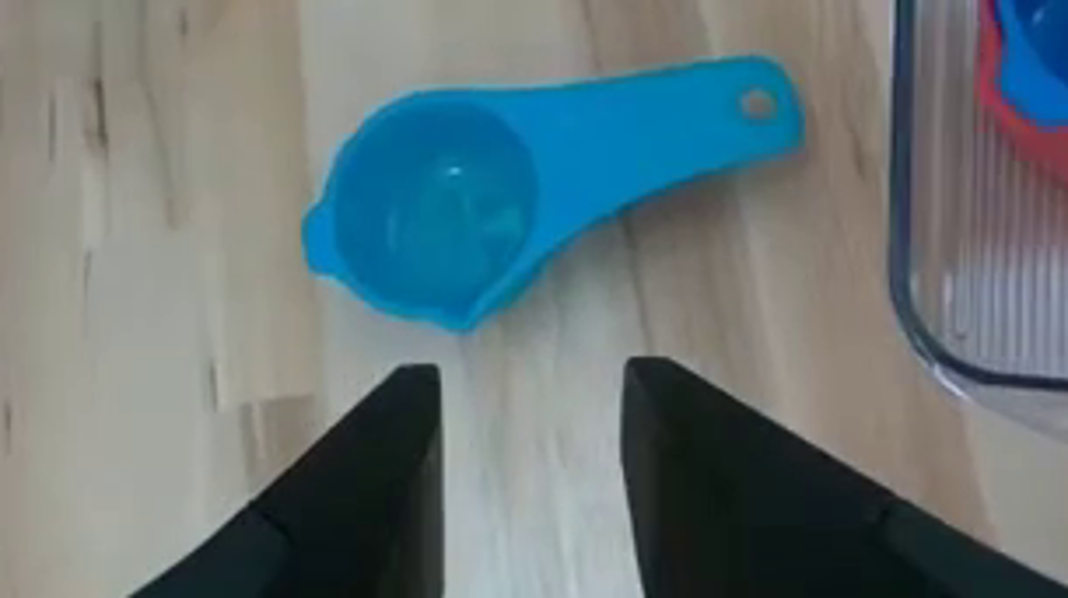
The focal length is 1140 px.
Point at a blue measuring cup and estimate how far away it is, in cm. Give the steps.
Location: (477, 173)
Edge pixels: (327, 274), (703, 64)
Size in the image = sqrt((703 - 327)^2 + (274 - 64)^2) = 431 px
Real size: about 12.0 cm
Distance from the camera = focal length * real size / size in the image = 1140 * 12.0 / 431 = 31.7 cm
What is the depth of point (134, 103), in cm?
40.4
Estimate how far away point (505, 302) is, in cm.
30.9
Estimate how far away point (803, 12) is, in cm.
33.1
